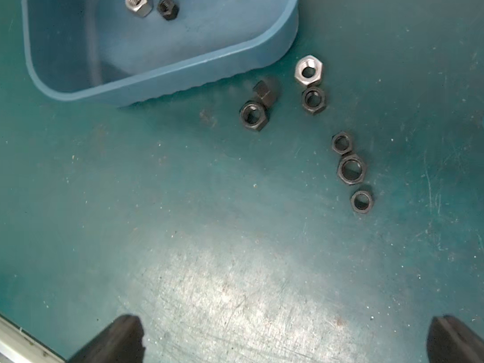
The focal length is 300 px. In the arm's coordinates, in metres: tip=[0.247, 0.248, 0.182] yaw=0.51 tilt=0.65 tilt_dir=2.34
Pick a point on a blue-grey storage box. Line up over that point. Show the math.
Blue-grey storage box: at (168, 75)
Spot straight below the gripper: (316, 260)
Offset right in the image ≈ -0.117 m
Offset up in the image ≈ 0.142 m
Image right, in the arm's axes = (cos(yaw), sin(yaw)) = (cos(0.51), sin(0.51)) = (0.873, 0.488)
Image up, in the arm's axes = (-sin(yaw), cos(yaw)) = (-0.488, 0.873)
Move = offset right × image right + offset up × image up = -0.117 × (0.873, 0.488) + 0.142 × (-0.488, 0.873) = (-0.171, 0.067) m
Goal = tip + move = (0.247, 0.248) + (-0.171, 0.067) = (0.076, 0.315) m
Distance to move = √((-0.171)² + 0.067²) = 0.184 m
Lined up before the move (within 0.02 m)? 0.184 ≥ 0.02, so no
